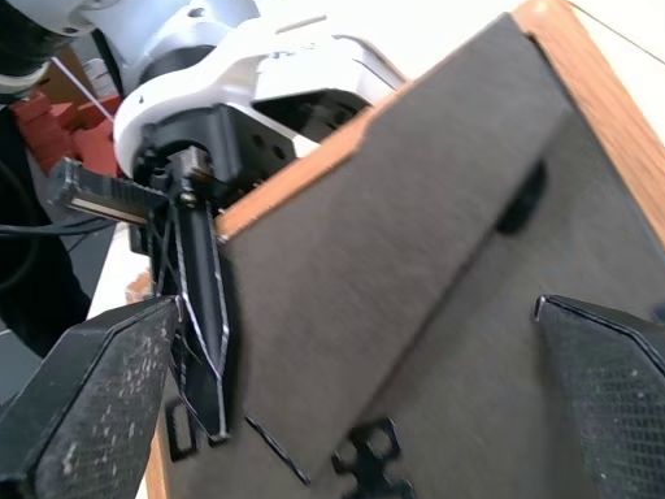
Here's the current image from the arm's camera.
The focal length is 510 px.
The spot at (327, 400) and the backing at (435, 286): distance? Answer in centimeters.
3.6 cm.
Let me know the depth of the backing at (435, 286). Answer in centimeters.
11.0 cm.
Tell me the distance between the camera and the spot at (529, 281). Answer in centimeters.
10.4 cm.
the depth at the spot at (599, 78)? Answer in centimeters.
10.4 cm.
